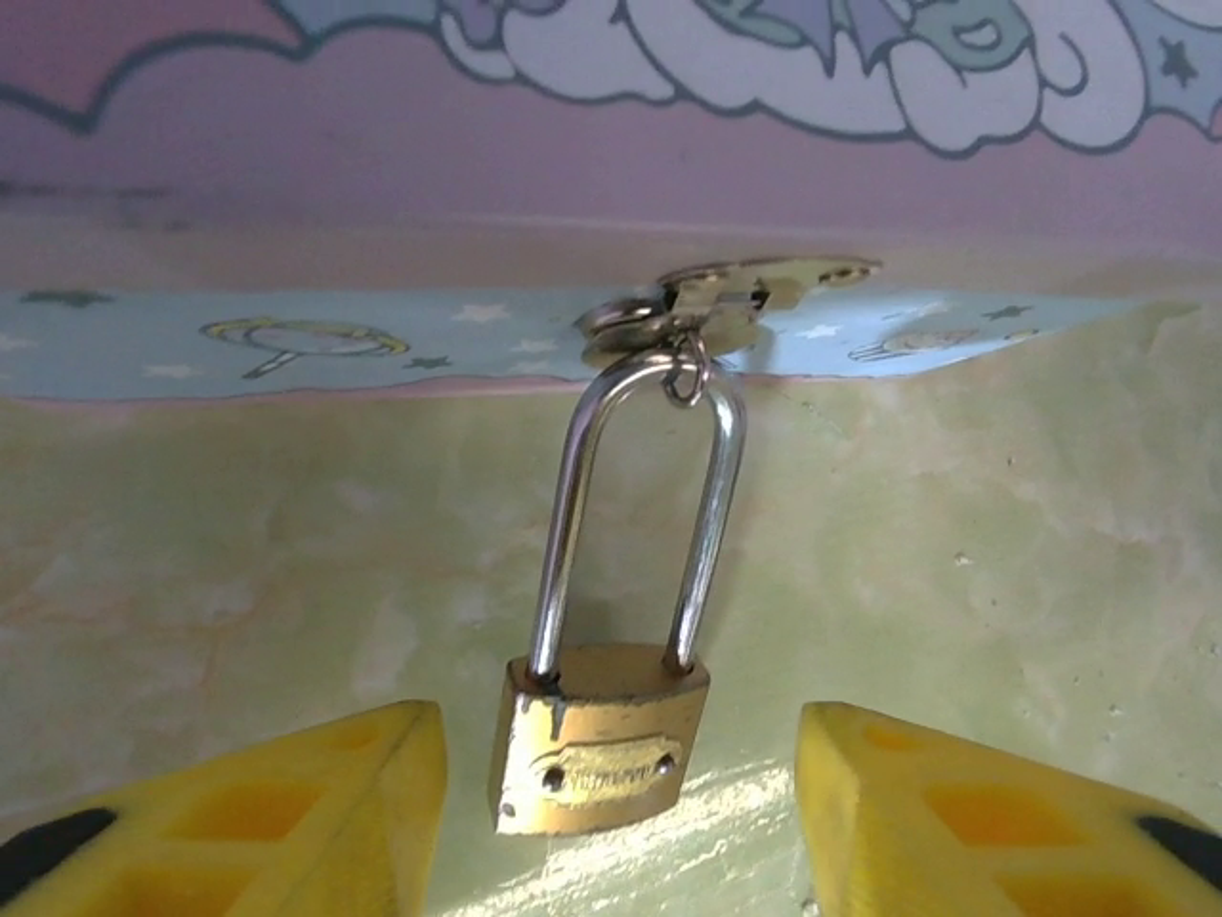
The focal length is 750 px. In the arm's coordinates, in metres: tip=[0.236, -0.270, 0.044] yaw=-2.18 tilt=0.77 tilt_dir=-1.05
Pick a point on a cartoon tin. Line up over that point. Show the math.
Cartoon tin: pixel (573, 134)
Where the gripper would land: (595, 684)
Error right in the picture ≈ -0.022 m
Error up in the picture ≈ 0.046 m
Picture right, in the arm's axes = (cos(yaw), sin(yaw)) = (cos(-2.18), sin(-2.18)) = (-0.572, -0.820)
Picture up, in the arm's axes = (-sin(yaw), cos(yaw)) = (0.820, -0.572)
Move = error right · picture right + error up · picture up = -0.022 · (-0.572, -0.820) + 0.046 · (0.820, -0.572) = (0.050, -0.008) m
New position = tip + move = (0.236, -0.270) + (0.050, -0.008) = (0.286, -0.278) m
Length of the move = √(0.050² + (-0.008)²) = 0.051 m
Lined up before moving (within 0.02 m)? 0.051 ≥ 0.02, so no
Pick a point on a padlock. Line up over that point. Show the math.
Padlock: pixel (602, 761)
Where the gripper would land: (595, 684)
Error right in the picture ≈ 0.003 m
Error up in the picture ≈ -0.011 m
Picture right, in the arm's axes = (cos(yaw), sin(yaw)) = (cos(-2.18), sin(-2.18)) = (-0.572, -0.820)
Picture up, in the arm's axes = (-sin(yaw), cos(yaw)) = (0.820, -0.572)
Move = error right · picture right + error up · picture up = 0.003 · (-0.572, -0.820) + (-0.011) · (0.820, -0.572) = (-0.011, 0.004) m
New position = tip + move = (0.236, -0.270) + (-0.011, 0.004) = (0.225, -0.266) m
Length of the move = √((-0.011)² + 0.004²) = 0.012 m
Lined up before moving (within 0.02 m)? 0.012 < 0.02, so yes
